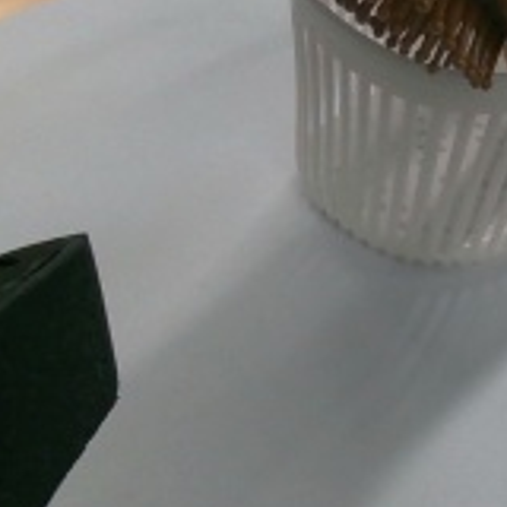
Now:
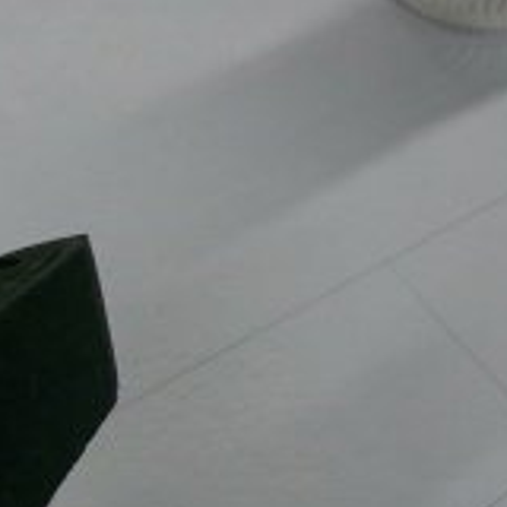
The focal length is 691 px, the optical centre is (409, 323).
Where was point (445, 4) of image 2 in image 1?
[404, 242]
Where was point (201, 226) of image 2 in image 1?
out of view
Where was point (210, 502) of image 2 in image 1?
out of view
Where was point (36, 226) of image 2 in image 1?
out of view
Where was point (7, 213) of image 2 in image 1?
out of view
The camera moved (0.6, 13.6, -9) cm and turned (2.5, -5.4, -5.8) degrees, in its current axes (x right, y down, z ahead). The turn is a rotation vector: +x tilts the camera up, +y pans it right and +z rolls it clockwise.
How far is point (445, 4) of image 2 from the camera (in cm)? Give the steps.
In image 1: (404, 242)
Lens distortion: small
Without the rotation = (404, 242) rotated by (-2.5, 5.4, 5.8) degrees = (476, 275)
Disparity in y = 275 − 4 = 271 px
Pixels from centre = 275 − 323 = -48 px
Depth = (focal length × move down − pixels from centre × move ahead) ÷ disparity = (691 × 13.6 − (-48) × (-9)) ÷ 271 = (9397.6 − 432) ÷ 271 = 8965.6 ÷ 271 = 33.1 cm
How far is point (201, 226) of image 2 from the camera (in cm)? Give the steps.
In image 1: out of view, so can't triangulate
Estimated depth ≈ 25.6 cm
